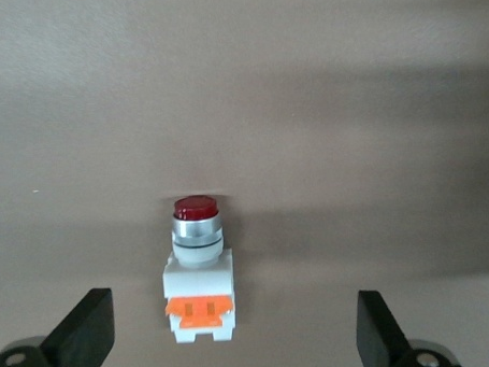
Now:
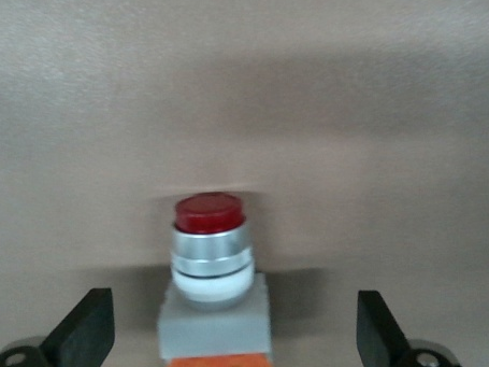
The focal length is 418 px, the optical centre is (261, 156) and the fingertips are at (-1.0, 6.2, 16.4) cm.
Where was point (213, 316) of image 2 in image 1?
[196, 272]
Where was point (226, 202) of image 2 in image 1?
[206, 202]
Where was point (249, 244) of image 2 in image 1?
[220, 227]
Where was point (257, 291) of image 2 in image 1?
[225, 256]
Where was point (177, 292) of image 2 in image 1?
[174, 256]
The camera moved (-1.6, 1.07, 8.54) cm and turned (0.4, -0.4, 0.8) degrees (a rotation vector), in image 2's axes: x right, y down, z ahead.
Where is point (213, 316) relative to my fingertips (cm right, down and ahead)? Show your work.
Same point in image 1: (196, 272)
Lens distortion: small
Without the rotation = (196, 272) rotated by (-0.4, 0.4, -0.8) degrees = (201, 276)
Disparity in y = 276 - 316 = -40 px
Pixels from centre = 276 - 156 = 120 px
Depth = (focal length * move down - pixels from centre * move ahead) / disparity = (418 * 1.07 - 120 * 8.54) / (-40) = (447.26 - 1024.8) / (-40) = -577.54 / (-40) = 14.4 cm
Right of the camera = (x - centre x) * depth / focal length = (213 - 261) * 14.4 / 418 = -1.7 cm
Down from the camera = (y - centre y) * depth / focal length = (316 - 156) * 14.4 / 418 = 5.5 cm
From the fingertips = (right, down, depth) - fingertips = (-1.7, 5.5, 14.4) - (-1.0, 6.2, 16.4) = (-0.7, -0.7, -2.0) cm
Between the fingers? yes
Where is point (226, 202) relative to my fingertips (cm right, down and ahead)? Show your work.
Same point in image 1: (206, 202)
Lens distortion: small
Without the rotation = (206, 202) rotated by (-0.4, 0.4, -0.8) degrees = (210, 206)
Disparity in x = 210 - 226 = -16 px
Pixels from centre = 210 - 261 = -51 px
Depth = (focal length * move right - pixels from centre * move ahead) / disparity = (418 * (-1.6) - (-51) * 8.54) / (-16) = (-668.8 - (-435.54)) / (-16) = -233.26 / (-16) = 14.6 cm
Right of the camera = (x - centre x) * depth / focal length = (226 - 261) * 14.6 / 418 = -1.2 cm
Down from the camera = (y - centre y) * depth / focal length = (202 - 156) * 14.6 / 418 = 1.6 cm
From the fingertips = (right, down, depth) - fingertips = (-1.2, 1.6, 14.6) - (-1.0, 6.2, 16.4) = (-0.2, -4.6, -1.8) cm
Between the fingers? no
